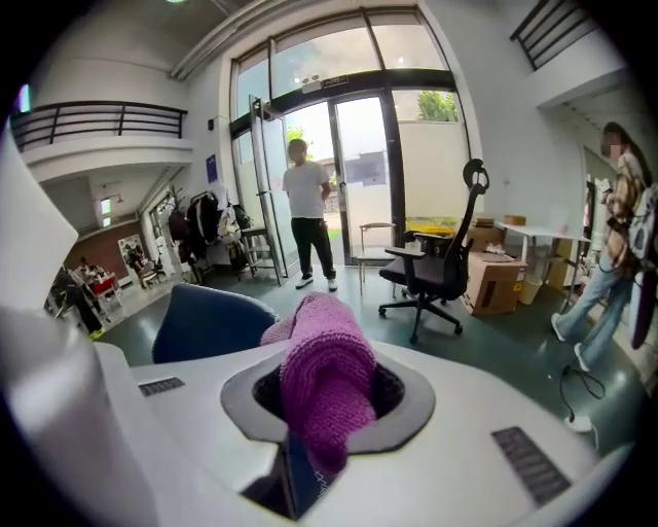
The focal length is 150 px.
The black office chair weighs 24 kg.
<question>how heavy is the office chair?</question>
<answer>The office chair weighs 24 kg.</answer>
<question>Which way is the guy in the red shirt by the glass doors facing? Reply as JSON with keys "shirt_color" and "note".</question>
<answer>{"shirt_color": "white", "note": "The person by the glass doors is wearing a white shirt, not red, and is facing roughly toward the camera."}</answer>
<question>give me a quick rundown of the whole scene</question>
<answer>It's a bright indoor space with tall glass doors, white walls and railed upper levels, seen through a fisheye lens. A purple knitted cloth sits in an opening in the white surface up front, with an office chair, cardboard boxes and a rack of clothes behind it. One person stands by the doors, another is at the right edge, and more people are in the background on the left.</answer>
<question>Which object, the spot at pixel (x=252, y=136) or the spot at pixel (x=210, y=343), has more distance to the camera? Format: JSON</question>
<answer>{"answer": "spot at pixel (x=252, y=136)"}</answer>
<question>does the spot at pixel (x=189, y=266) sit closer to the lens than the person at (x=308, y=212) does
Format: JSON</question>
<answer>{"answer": false}</answer>
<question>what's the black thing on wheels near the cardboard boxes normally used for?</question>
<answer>Sitting on, usually at a desk</answer>
